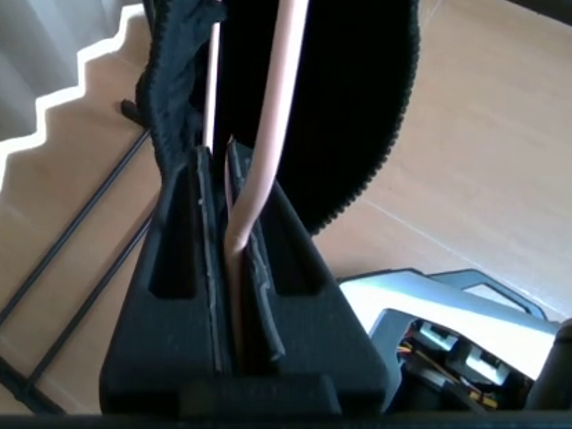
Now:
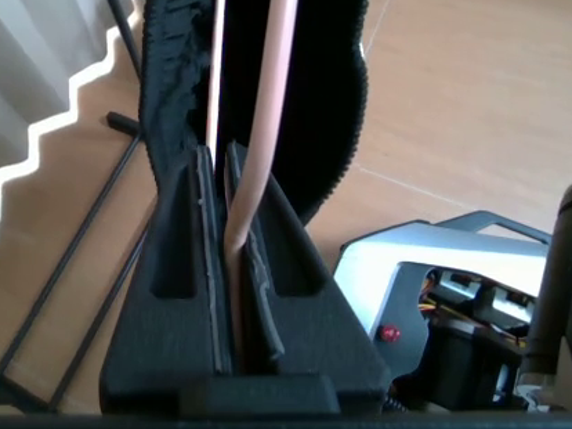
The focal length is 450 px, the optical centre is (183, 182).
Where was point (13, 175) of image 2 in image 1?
[19, 147]
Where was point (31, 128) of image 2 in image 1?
[39, 100]
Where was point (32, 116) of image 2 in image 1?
[41, 89]
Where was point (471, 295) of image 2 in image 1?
[447, 347]
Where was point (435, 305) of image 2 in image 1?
[412, 349]
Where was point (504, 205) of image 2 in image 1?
[497, 260]
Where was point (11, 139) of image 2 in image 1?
[20, 110]
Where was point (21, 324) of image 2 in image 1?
[8, 297]
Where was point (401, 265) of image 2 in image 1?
[386, 311]
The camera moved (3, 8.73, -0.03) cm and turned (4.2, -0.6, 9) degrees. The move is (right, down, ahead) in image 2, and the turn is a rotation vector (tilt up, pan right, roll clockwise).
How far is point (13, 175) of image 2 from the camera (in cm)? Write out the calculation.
Same point in image 1: (19, 147)
Lens distortion: small
Without the rotation = (19, 147) rotated by (-4.2, 0.6, -9) degrees = (24, 206)
Shift in y = 206 - 175 = 31 px
Pixels from centre = 206 - 182 = 24 px
Depth = (focal length · move down - pixels from centre · move ahead) / shift = (450 · 8.73 - 24 · (-0.03)) / 31 = (3928.5 - (-0.72)) / 31 = 3929.22 / 31 = 126.7 cm
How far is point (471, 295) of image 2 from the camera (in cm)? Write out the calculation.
Same point in image 1: (447, 347)
Lens distortion: small
Without the rotation = (447, 347) rotated by (-4.2, 0.6, -9) degrees = (487, 341)
Shift in y = 341 - 295 = 46 px
Pixels from centre = 341 - 182 = 159 px
Depth = (focal length · move down - pixels from centre · move ahead) / shift = (450 · 8.73 - 159 · (-0.03)) / 46 = (3928.5 - (-4.77)) / 46 = 3933.27 / 46 = 85.5 cm
